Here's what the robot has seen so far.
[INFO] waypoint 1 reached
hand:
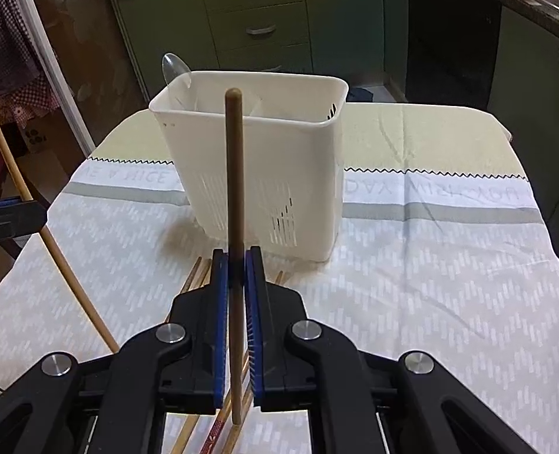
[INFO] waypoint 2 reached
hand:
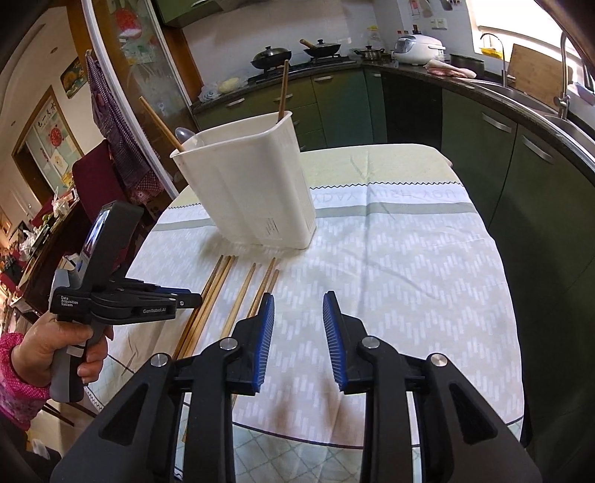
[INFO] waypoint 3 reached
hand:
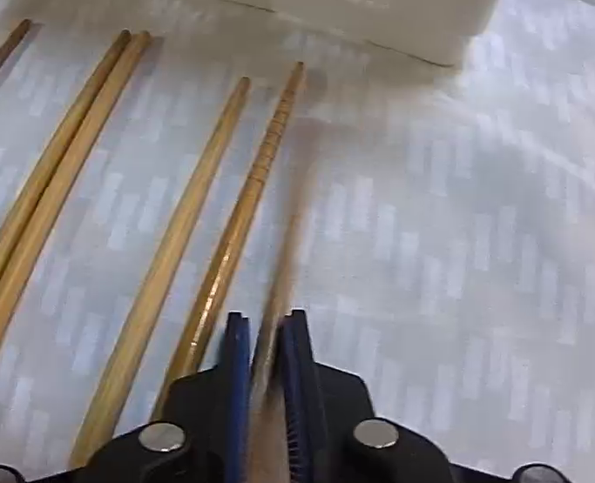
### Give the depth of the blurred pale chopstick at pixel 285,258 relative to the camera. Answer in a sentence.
It's about 13.9 centimeters away.

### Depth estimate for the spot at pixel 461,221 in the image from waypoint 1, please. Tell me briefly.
About 34.8 centimeters from the camera.

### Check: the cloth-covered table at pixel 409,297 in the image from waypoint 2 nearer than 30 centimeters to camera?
Yes

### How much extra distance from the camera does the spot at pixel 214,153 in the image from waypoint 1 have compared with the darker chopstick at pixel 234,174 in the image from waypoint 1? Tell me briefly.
By about 15.7 centimeters.

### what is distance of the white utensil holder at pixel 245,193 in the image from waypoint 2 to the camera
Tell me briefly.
23.8 centimeters from the camera.

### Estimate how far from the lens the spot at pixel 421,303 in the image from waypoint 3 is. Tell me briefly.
Roughly 13.6 centimeters from the viewpoint.

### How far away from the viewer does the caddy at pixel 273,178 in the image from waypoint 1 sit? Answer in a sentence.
The camera is 26.5 centimeters from the caddy at pixel 273,178 in the image from waypoint 1.

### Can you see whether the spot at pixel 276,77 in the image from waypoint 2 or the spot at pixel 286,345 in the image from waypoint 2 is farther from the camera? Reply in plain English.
Probably the spot at pixel 276,77 in the image from waypoint 2.

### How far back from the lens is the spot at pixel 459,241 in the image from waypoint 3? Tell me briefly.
Estimated at 14.3 centimeters.

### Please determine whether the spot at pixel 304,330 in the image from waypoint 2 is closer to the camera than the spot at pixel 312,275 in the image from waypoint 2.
Yes

